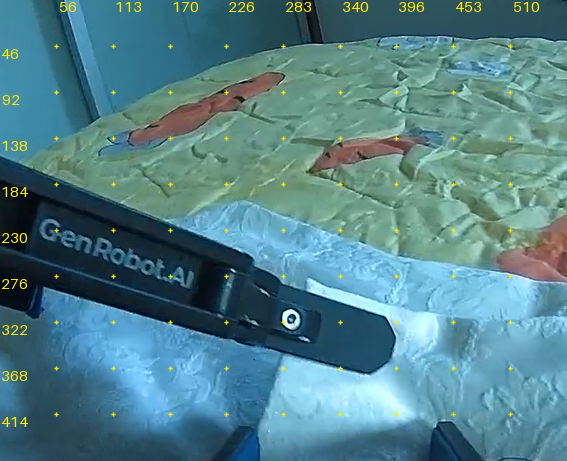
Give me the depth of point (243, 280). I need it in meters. 0.116 meters
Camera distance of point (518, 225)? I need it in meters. 0.260 meters
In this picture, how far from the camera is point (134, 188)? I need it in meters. 0.433 meters
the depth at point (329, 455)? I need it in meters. 0.150 meters
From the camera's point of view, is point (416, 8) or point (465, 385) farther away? point (416, 8)
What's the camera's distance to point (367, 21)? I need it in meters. 1.599 meters
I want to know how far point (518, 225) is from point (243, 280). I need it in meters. 0.189 meters
